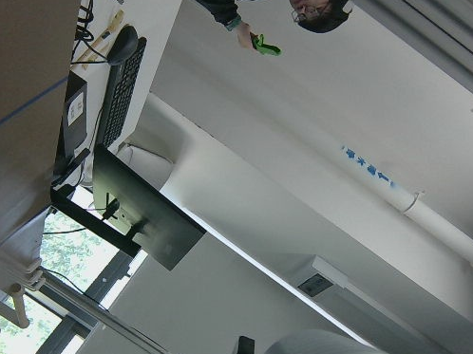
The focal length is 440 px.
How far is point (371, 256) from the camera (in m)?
2.473
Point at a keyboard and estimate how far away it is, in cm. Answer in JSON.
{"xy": [123, 74], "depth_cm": 121.6}
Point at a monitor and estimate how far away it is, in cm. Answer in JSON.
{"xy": [146, 216], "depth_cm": 112.3}
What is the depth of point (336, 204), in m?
2.488
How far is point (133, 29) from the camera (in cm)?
108.2
